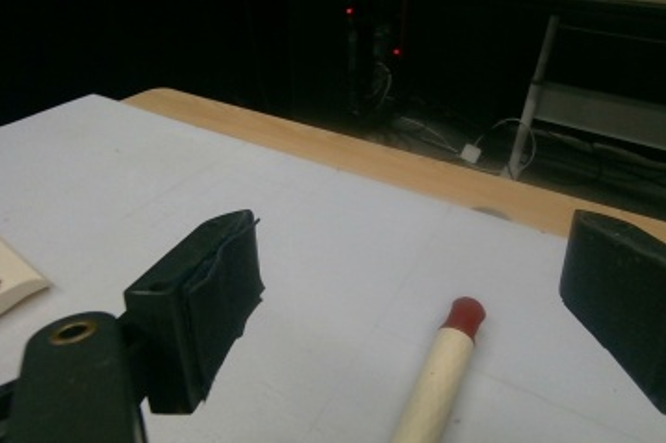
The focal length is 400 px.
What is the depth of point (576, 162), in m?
1.718
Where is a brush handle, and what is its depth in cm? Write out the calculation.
Pixel: (435, 375)
Edge pixels: (424, 366), (461, 382)
Apparent size = √((461 − 424)² + (382 − 366)²) = 40 px
Physical size ≈ 2.2 cm
Depth = focal length × physical size ÷ apparent size = 400 × 2.2 ÷ 40 = 22.0 cm
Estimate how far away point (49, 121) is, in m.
0.476
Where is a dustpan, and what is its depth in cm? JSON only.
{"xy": [6, 275], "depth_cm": 28.4}
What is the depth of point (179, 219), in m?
0.341
